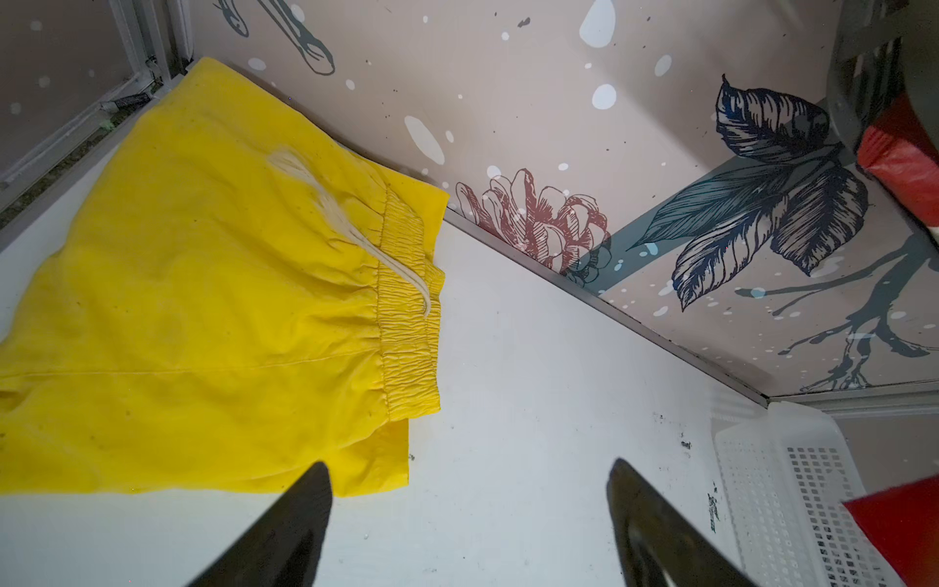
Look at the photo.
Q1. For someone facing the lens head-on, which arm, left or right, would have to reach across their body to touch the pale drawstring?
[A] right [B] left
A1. B

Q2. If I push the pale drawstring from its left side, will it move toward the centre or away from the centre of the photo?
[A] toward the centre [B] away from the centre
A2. A

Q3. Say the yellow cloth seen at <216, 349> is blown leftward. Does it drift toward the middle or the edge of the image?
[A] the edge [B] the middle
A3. A

